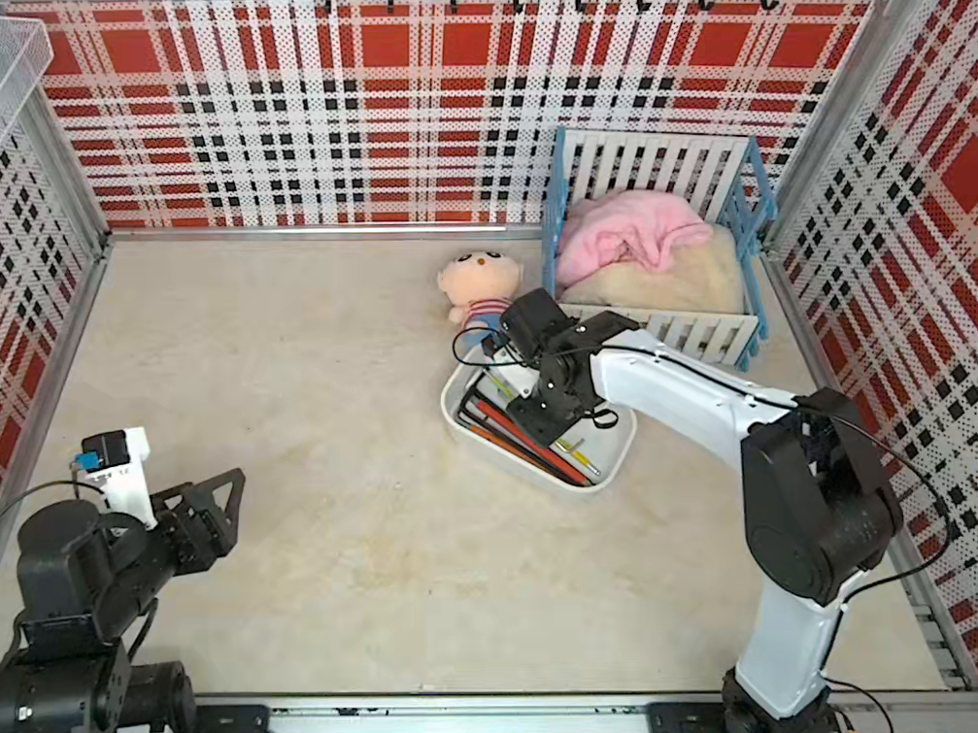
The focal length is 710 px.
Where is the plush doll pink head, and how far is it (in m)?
(484, 276), 1.067 m
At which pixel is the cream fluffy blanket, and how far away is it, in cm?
(601, 234), 102.1 cm
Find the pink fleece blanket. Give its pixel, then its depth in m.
(602, 226), 1.009 m
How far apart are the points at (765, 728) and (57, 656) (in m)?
0.606
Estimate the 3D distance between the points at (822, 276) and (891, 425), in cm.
26.4
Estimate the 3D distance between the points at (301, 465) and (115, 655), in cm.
45.9
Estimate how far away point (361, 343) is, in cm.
109.6
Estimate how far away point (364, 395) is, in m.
1.035
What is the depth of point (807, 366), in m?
1.069
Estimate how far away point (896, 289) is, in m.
0.967
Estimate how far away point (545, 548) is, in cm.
89.0
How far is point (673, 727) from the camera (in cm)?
75.2
